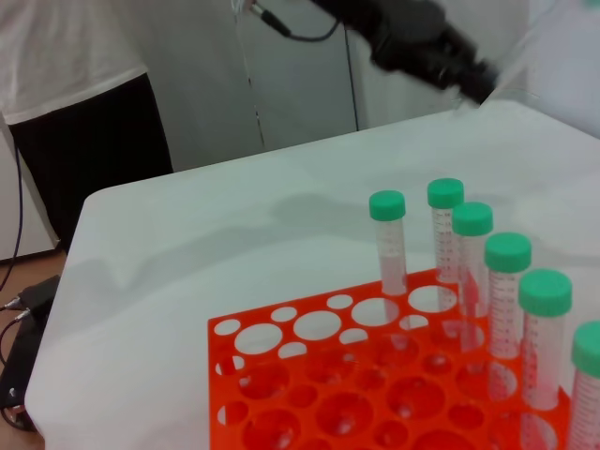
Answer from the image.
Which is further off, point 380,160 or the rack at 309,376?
I'd go with point 380,160.

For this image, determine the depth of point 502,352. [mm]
It's roughly 312 millimeters from the lens.

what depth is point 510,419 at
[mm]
Point 510,419 sits about 288 millimeters away.

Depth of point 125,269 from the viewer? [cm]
Roughly 56.7 centimeters.

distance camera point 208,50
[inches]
Roughly 84.7 inches.

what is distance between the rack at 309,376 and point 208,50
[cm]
Roughly 199.7 centimeters in a straight line.

